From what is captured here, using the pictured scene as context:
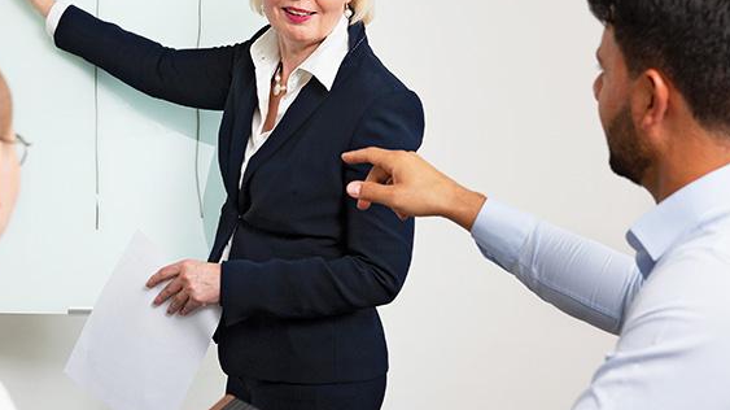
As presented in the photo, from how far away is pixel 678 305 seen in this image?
1185mm

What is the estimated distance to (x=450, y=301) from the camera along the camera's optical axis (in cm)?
325

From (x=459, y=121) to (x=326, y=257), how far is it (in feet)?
4.18

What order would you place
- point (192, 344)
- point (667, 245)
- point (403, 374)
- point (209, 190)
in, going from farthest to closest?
1. point (403, 374)
2. point (209, 190)
3. point (192, 344)
4. point (667, 245)

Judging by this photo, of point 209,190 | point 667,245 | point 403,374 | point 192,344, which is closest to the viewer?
point 667,245

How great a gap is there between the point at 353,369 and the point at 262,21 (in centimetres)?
85

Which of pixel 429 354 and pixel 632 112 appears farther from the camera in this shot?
pixel 429 354

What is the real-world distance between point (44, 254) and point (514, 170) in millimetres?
1360

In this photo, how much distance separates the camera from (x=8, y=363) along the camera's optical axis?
9.11ft

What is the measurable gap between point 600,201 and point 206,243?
133cm

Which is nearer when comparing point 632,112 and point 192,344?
point 632,112

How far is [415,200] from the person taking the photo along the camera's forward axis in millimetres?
1746

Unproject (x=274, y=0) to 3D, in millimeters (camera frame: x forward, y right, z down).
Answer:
(2110, -158, -356)

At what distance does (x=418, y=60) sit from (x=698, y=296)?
2047 millimetres

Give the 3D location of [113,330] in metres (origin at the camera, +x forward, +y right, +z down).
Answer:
(2.06, -0.43, 0.21)

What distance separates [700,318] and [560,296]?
57 cm

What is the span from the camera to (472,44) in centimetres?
323

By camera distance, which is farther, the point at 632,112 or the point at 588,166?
the point at 588,166

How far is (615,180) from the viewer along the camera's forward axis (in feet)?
11.2

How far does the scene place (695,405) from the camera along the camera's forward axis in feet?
3.86

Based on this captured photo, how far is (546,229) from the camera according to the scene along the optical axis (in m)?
1.75

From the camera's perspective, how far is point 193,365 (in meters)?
2.09

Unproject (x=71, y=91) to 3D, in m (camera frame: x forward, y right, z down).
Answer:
(2.48, -0.60, -0.23)
